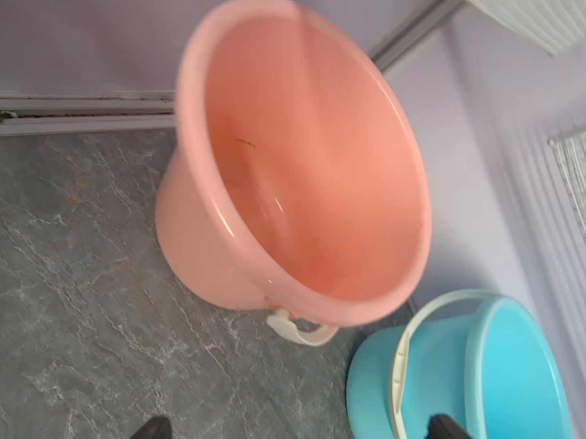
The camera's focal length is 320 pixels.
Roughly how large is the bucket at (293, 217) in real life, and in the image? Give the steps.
Actual span ≈ 21.5 cm
Edges: (274, 328), (327, 21)
Span in pixels = √((327 − 274)² + (328 − 21)²) = 312 px
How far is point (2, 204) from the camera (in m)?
0.248
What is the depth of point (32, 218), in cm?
25.7
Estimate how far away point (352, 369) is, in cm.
40.3
